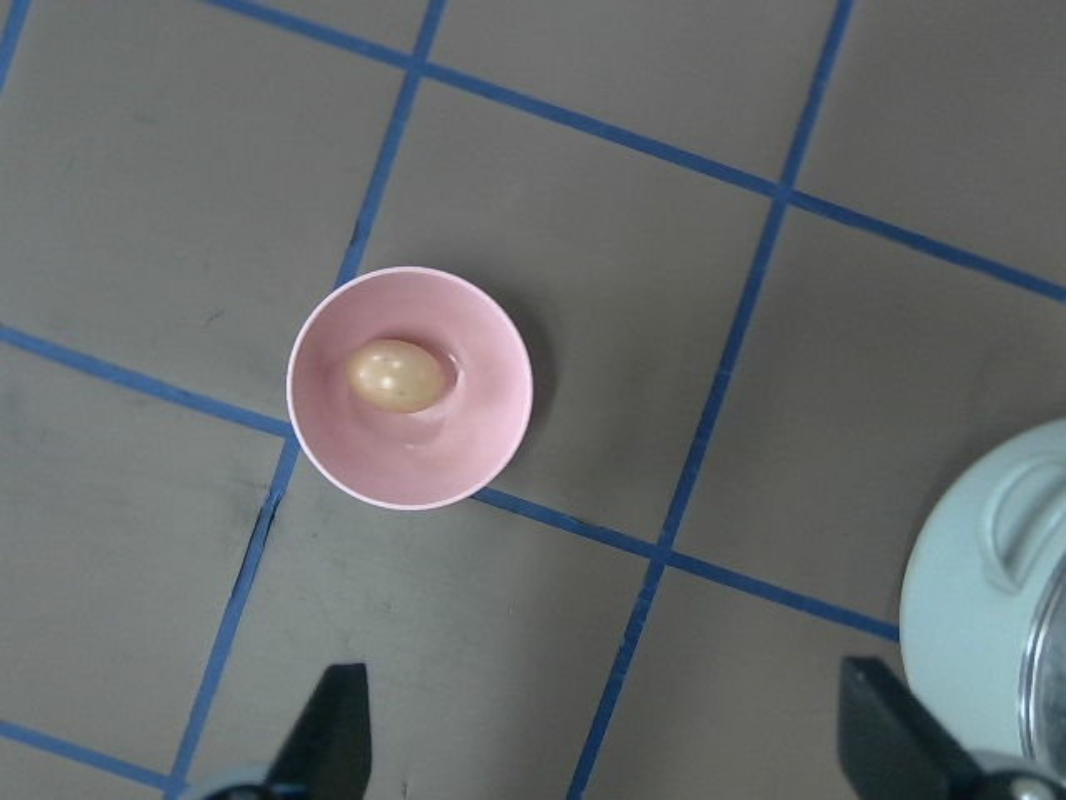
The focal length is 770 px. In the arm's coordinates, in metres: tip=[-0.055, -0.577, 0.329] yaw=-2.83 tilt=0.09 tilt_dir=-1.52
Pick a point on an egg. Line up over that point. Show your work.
Egg: at (397, 375)
Where the gripper would land: (545, 486)
Error right in the picture ≈ -0.091 m
Error up in the picture ≈ 0.070 m
Picture right, in the arm's axes = (cos(yaw), sin(yaw)) = (cos(-2.83), sin(-2.83)) = (-0.952, -0.307)
Picture up, in the arm's axes = (-sin(yaw), cos(yaw)) = (0.307, -0.952)
Move = error right · picture right + error up · picture up = -0.091 · (-0.952, -0.307) + 0.070 · (0.307, -0.952) = (0.108, -0.039) m
Goal = tip + move = (-0.055, -0.577) + (0.108, -0.039) = (0.053, -0.616) m
Length of the move = √(0.108² + (-0.039)²) = 0.115 m
Lined up before moving (within 0.02 m)? 0.115 ≥ 0.02, so no
